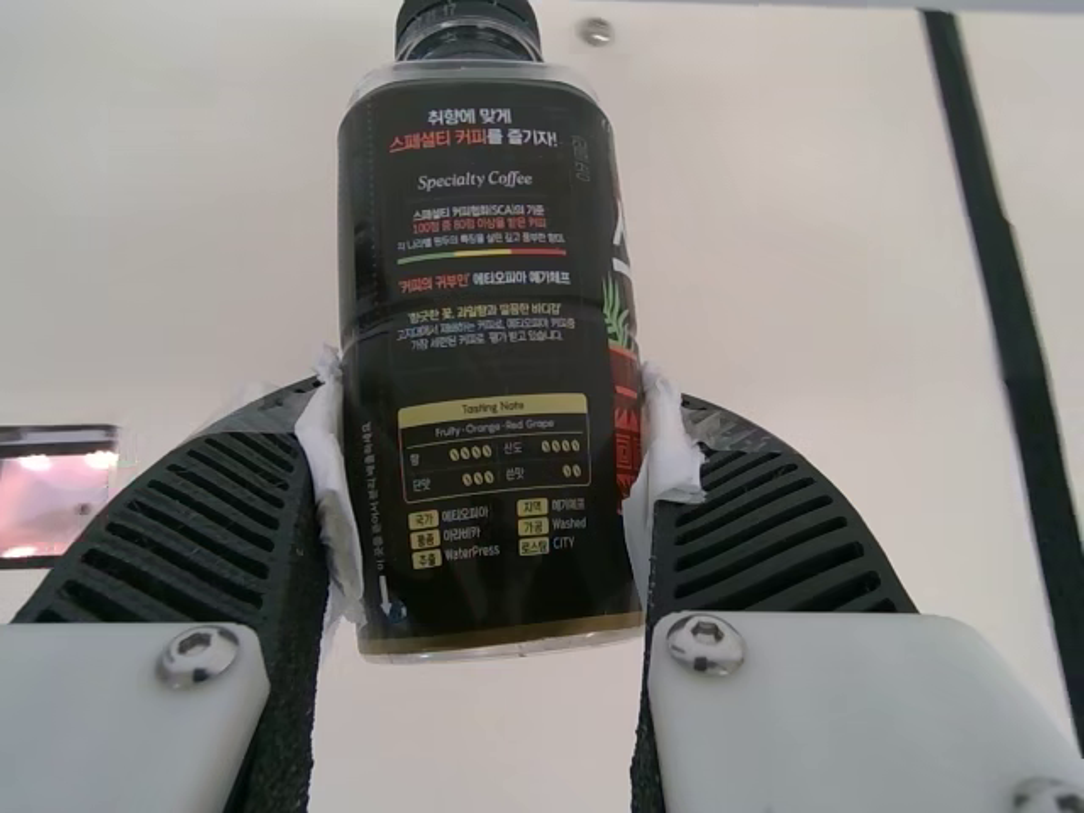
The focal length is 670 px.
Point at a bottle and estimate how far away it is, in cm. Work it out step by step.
Location: (492, 363)
Opposite edges: (342, 332), (634, 324)
Size in the image = √((634 − 342)² + (332 − 324)²) = 292 px
True size ≈ 5.0 cm
Distance = focal length × true size / size in the image = 670 × 5.0 / 292 = 11.5 cm
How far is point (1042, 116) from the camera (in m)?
0.31
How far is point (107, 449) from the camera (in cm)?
24.3
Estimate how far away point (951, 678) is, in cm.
6.0
